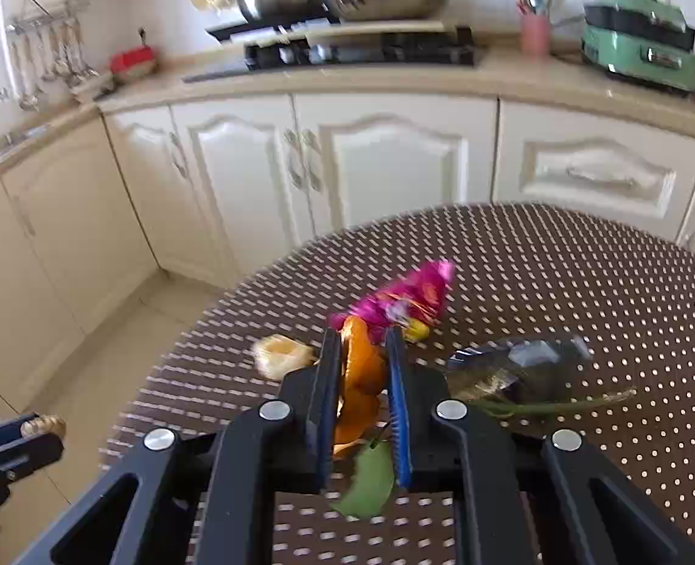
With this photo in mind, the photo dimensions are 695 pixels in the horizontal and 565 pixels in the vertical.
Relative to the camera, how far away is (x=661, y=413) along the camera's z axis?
168mm

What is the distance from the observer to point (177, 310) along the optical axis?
4.450 feet

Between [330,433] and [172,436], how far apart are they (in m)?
0.036

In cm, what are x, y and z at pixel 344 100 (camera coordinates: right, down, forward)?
(-0.7, -34.5, 65.9)

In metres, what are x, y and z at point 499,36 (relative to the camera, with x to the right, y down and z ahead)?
(0.438, -0.699, 0.848)

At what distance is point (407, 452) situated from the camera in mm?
72

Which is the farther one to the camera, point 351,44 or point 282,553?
point 351,44

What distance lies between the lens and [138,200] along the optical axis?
3.967 feet

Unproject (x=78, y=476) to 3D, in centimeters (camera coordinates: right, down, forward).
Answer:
(-81.4, 61.3, 81.0)

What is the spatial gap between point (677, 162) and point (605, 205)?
170 millimetres

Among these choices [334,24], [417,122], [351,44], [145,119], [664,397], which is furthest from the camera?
[145,119]

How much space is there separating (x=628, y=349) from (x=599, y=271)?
0.086 meters

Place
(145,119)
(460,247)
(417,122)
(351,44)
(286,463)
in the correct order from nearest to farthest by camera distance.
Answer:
(286,463), (460,247), (417,122), (351,44), (145,119)

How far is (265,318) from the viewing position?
28.2 centimetres

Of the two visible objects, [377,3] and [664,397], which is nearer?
[664,397]

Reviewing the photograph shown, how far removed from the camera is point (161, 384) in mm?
241

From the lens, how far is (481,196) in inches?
26.50

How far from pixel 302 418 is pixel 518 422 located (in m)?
0.161

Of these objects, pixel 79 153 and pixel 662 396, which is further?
pixel 79 153

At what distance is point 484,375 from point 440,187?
1.810 feet

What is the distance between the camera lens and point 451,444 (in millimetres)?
74

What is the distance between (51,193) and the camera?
90.9cm

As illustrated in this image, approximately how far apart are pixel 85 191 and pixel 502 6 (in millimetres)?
1457
